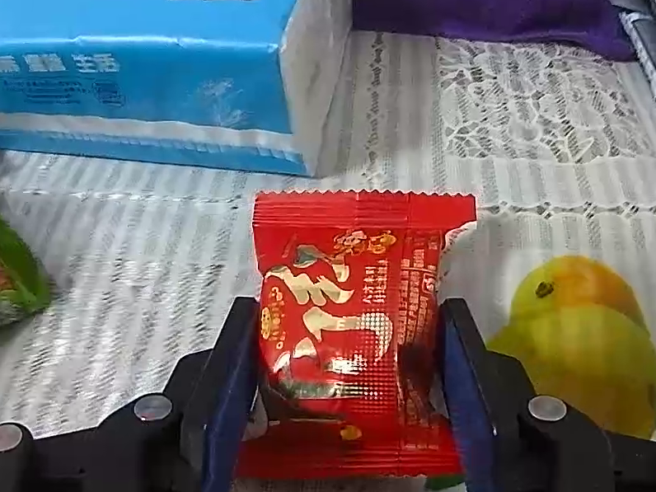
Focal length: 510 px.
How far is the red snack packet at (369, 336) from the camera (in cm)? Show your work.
Actual size ≈ 3.8 cm
Edges: (254, 330), (437, 340)
Apparent size = √((437 − 254)² + (340 − 330)²) = 183 px
Distance from the camera = focal length × actual size ÷ apparent size = 510 × 3.8 ÷ 183 = 10.6 cm
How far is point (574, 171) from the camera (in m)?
0.155
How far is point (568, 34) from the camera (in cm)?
19.4
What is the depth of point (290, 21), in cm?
12.0
